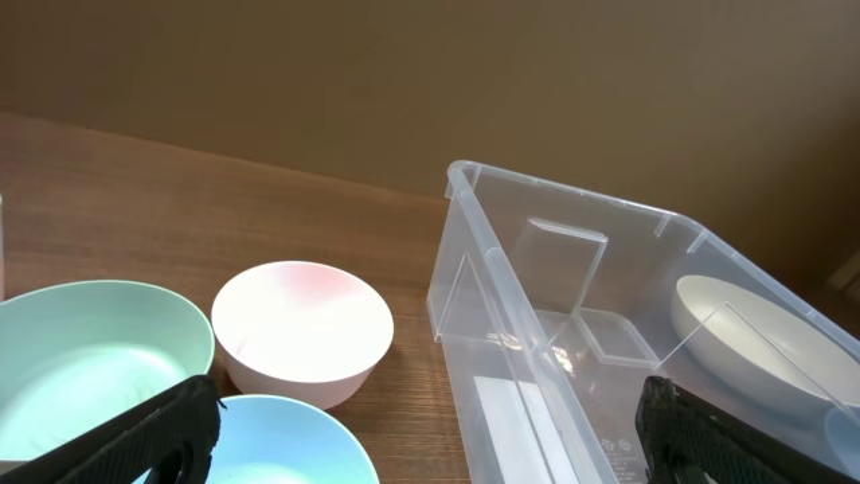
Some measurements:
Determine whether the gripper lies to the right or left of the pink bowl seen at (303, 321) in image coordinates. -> right
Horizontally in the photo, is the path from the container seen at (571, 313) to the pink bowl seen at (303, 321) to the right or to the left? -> left
